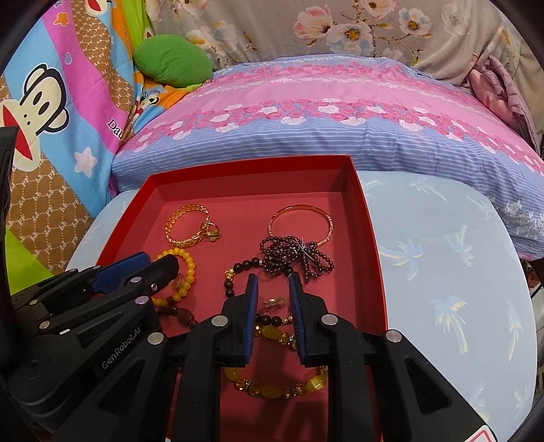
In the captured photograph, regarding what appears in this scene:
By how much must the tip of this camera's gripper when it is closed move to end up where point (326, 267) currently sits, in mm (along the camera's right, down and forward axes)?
(43, -5, 40)

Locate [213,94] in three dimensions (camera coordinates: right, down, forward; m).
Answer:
(-0.168, -0.379, 0.491)

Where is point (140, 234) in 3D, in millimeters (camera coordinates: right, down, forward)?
(-158, 7, 217)

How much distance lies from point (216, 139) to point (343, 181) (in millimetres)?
199

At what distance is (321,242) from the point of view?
0.184 metres

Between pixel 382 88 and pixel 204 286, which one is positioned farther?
pixel 382 88

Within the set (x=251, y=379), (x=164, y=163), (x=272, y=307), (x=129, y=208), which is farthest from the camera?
(x=164, y=163)

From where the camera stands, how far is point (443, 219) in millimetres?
175

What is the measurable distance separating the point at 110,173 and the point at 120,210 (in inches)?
5.81

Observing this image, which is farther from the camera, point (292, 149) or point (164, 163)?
point (164, 163)

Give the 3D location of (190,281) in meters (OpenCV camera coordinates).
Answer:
(-0.075, 0.048, 0.178)

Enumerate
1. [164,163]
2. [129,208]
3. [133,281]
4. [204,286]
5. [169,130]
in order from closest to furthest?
[133,281], [204,286], [129,208], [164,163], [169,130]

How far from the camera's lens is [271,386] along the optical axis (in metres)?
0.114

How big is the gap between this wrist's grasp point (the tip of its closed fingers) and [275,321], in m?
0.034

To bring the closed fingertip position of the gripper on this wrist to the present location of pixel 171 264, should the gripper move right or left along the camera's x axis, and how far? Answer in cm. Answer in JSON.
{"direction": "left", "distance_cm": 7.1}

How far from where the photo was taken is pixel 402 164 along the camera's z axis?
0.246m

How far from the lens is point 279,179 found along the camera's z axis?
220 millimetres

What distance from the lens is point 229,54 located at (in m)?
0.737

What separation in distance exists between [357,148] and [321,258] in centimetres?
17.3

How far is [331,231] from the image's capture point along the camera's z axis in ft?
0.621

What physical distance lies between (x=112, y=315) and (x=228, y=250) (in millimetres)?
140

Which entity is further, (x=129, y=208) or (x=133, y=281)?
(x=129, y=208)

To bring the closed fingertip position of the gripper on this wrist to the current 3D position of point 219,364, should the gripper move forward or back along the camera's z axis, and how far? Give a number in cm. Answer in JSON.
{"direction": "back", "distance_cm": 6.7}

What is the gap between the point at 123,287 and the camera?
0.085m

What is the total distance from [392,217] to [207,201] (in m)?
0.209

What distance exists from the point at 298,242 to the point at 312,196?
7.3 centimetres

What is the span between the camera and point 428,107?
0.316 metres
